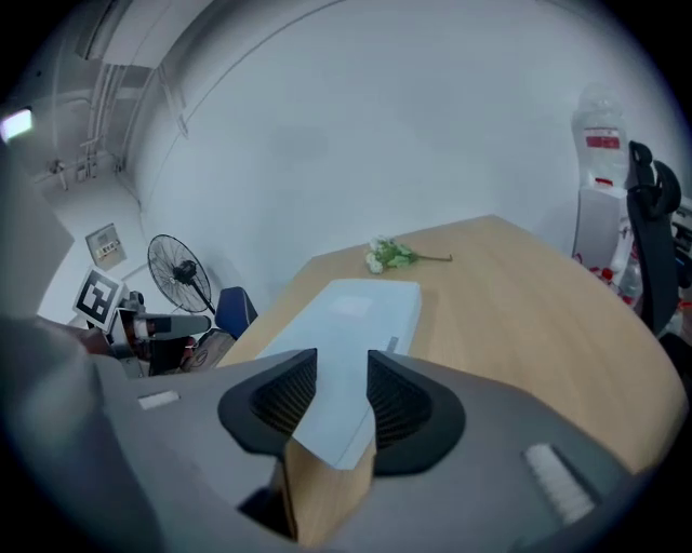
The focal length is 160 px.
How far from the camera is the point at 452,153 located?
529mm

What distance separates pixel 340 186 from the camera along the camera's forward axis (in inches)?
28.66

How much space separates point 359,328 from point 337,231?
2.136 ft

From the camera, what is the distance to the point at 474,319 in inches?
10.04

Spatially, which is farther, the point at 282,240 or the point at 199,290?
the point at 199,290

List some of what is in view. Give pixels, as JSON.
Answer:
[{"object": "water dispenser", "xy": [600, 185]}]

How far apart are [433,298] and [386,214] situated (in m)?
0.514

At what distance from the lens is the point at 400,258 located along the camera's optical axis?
501 mm

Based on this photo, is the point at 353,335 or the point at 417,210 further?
the point at 417,210

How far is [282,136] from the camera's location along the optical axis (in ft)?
2.169

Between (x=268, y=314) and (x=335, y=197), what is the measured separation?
608mm

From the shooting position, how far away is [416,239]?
648 millimetres

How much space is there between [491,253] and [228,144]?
139.3 centimetres

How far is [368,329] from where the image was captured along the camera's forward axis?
270 mm

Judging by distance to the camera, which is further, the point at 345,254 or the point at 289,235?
the point at 289,235

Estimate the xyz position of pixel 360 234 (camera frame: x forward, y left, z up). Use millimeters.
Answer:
(823, -86, 189)

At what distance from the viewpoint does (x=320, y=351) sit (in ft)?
0.850

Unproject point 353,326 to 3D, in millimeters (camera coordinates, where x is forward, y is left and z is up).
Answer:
(287, -17, -99)
